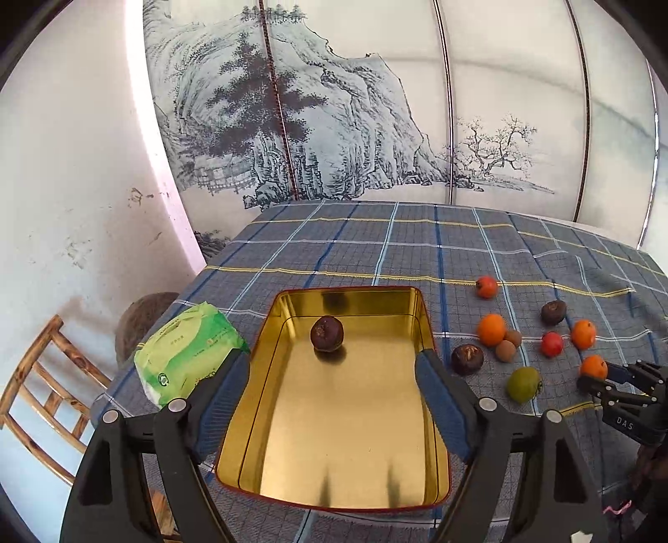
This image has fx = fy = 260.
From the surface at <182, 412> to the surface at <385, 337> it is 26 cm.
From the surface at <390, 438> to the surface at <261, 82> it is 86 cm.
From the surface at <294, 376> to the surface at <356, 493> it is 14 cm.
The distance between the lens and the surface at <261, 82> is 57 cm.
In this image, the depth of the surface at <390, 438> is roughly 20 cm.
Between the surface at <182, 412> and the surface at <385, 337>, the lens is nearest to the surface at <182, 412>.
